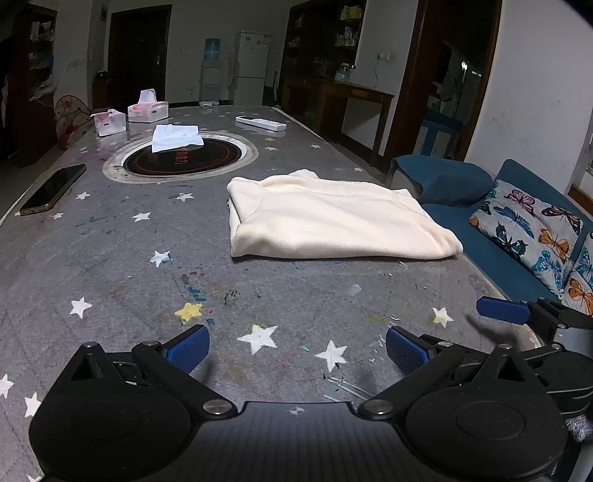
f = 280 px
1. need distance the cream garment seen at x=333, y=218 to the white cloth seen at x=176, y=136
about 0.474 m
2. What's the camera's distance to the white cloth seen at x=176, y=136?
about 0.549 m
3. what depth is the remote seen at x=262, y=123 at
about 0.673 m
